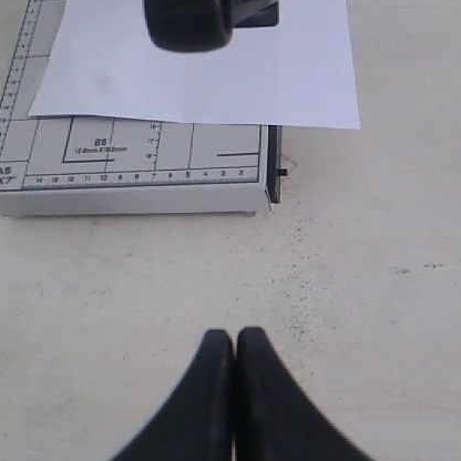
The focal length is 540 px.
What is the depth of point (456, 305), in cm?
28.0
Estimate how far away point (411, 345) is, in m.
0.276
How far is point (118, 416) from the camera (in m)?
0.290
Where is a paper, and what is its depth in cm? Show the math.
Location: (286, 73)
Opposite edges: (51, 53), (351, 53)
Span in pixels = 351 - 51 = 300 px
Actual span: about 19.2 cm
Depth = focal length * actual span / span in pixels = 540 * 19.2 / 300 = 34.6 cm
